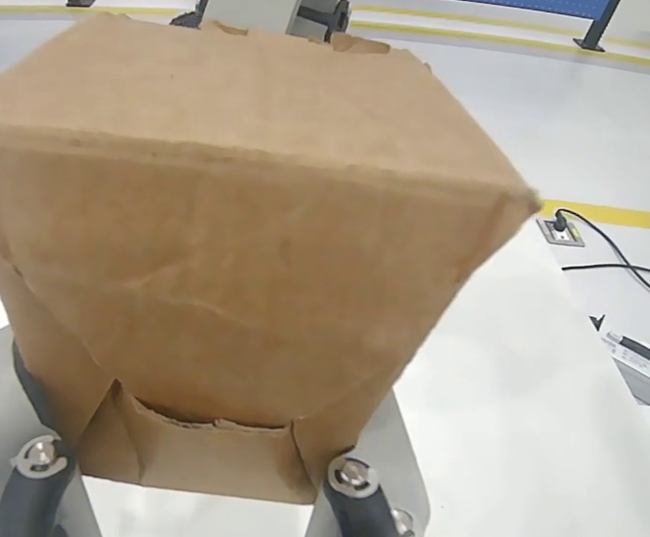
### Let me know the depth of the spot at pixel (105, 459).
about 8.8 centimetres

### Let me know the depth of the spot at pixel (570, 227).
about 171.2 centimetres

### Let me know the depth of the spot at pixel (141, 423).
about 8.1 centimetres

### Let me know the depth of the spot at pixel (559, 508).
about 28.3 centimetres

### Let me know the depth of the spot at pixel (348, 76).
about 9.1 centimetres

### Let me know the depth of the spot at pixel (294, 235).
about 6.3 centimetres

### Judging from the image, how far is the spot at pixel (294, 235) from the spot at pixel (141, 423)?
about 4.9 centimetres

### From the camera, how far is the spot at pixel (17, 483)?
about 6.4 centimetres

